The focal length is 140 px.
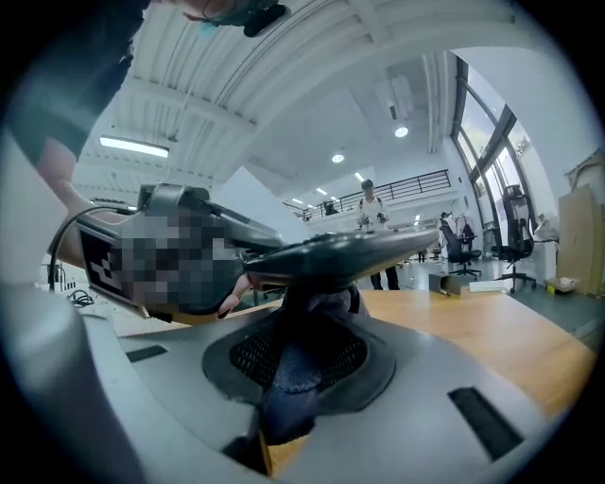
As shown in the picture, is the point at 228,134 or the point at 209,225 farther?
the point at 228,134

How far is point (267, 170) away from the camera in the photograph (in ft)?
22.84

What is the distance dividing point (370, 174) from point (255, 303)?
269.37 inches

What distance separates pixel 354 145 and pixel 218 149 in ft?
18.87

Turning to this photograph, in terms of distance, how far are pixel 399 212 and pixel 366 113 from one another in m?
3.99

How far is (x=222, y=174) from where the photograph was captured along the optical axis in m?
2.45

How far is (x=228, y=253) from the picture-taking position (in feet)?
0.37

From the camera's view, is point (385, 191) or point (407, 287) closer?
point (407, 287)

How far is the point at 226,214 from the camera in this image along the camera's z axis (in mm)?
125

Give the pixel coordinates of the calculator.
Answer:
[359,249]

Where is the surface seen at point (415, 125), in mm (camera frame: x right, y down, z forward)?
(4194, -4230, 3644)

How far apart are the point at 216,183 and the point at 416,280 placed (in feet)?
15.55

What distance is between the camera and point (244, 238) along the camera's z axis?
0.417 ft

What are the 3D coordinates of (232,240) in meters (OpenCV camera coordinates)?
(-0.064, 0.002, 0.120)

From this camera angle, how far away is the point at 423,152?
4.30 m

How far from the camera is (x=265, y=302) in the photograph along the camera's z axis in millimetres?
2199

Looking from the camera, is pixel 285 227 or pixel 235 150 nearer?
pixel 235 150

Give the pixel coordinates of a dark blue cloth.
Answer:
(301, 364)

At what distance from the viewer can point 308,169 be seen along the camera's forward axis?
7086 mm
